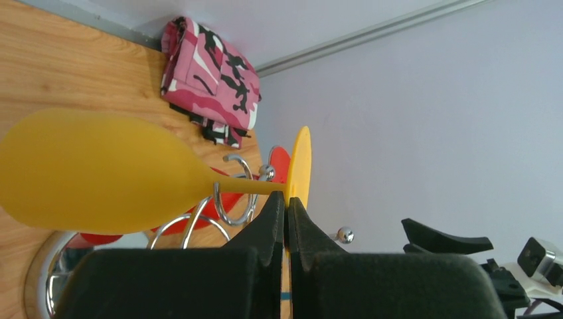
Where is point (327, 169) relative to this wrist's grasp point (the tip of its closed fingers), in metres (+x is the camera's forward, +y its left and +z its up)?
(0.709, -0.123, -0.003)

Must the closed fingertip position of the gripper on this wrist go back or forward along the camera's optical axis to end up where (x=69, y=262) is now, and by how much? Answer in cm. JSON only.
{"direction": "forward", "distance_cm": 14.7}

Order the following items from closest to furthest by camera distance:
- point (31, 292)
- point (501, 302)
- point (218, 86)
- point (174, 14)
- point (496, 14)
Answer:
1. point (31, 292)
2. point (501, 302)
3. point (174, 14)
4. point (218, 86)
5. point (496, 14)

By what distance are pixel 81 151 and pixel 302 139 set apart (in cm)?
10.0

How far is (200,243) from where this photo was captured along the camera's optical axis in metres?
0.52

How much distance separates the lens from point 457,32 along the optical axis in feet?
2.33

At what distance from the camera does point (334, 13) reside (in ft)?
2.08

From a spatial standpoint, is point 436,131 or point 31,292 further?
point 436,131

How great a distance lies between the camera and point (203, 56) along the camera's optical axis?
1.728 ft

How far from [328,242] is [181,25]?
0.52 metres

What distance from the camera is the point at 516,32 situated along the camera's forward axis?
2.208ft

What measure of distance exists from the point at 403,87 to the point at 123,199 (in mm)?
783

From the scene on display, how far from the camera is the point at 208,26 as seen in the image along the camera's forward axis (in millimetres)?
554

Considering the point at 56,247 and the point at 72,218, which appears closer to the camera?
the point at 72,218

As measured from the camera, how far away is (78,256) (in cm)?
30.5

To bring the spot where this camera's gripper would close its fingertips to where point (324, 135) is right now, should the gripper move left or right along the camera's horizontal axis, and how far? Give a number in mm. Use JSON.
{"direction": "right", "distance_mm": 112}

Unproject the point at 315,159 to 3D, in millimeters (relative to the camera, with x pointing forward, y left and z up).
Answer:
(866, -88, 8)

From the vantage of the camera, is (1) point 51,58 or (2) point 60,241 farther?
(1) point 51,58

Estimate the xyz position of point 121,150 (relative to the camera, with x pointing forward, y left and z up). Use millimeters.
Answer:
(116, 68, 5)

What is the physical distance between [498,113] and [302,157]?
75.8 centimetres

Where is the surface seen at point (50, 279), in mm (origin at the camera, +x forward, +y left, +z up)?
(278, 232, -115)

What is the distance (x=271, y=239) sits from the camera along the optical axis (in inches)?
3.32

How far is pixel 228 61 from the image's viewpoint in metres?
0.59

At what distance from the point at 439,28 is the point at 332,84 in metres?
0.30

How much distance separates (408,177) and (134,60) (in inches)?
27.54

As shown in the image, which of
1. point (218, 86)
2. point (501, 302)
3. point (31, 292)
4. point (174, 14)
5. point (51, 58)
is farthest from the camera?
point (218, 86)

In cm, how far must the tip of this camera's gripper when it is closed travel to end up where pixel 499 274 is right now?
34.0
